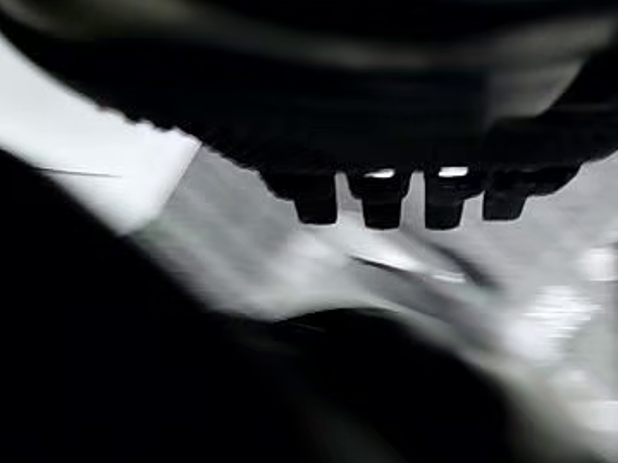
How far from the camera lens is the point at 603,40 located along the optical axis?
0.041 m

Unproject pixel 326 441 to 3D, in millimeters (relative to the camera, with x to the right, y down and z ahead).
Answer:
(2, 30, 71)

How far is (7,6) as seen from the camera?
2.08 inches

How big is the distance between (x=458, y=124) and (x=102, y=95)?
0.135ft

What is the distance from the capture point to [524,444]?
0.260 feet

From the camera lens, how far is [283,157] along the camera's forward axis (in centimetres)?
6.7

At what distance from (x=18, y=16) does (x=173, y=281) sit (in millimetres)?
45

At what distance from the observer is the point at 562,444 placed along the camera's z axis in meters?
0.081

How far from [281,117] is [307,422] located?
0.044 m

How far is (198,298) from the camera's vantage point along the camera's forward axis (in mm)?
89

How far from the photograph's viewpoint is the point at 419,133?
53 millimetres

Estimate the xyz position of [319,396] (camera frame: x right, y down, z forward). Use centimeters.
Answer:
(0.1, 2.6, 7.8)

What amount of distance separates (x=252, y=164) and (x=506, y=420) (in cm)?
6.7

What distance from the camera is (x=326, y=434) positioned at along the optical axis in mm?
72

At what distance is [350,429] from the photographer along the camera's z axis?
0.075m

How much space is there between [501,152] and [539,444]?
0.180 feet

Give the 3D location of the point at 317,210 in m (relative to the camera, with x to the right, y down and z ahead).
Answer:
(0.003, -0.005, 0.132)
